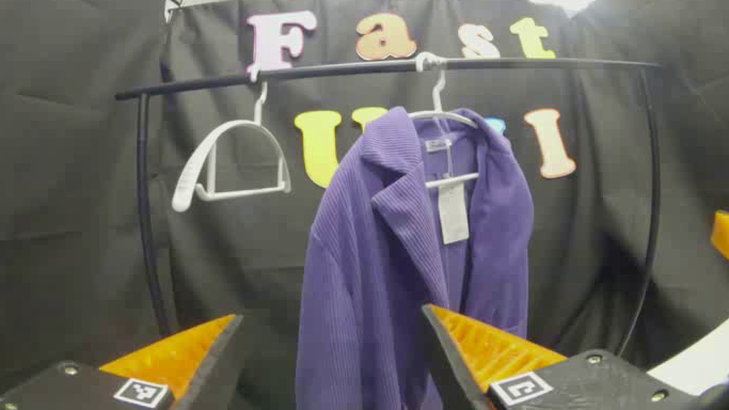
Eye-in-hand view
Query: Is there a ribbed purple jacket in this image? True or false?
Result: true
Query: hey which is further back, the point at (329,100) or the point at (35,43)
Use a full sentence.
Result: Out of the point at (329,100) and the point at (35,43), the one further from the camera is the point at (329,100).
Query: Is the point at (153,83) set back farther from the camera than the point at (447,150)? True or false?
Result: true
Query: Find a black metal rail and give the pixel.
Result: (385,67)
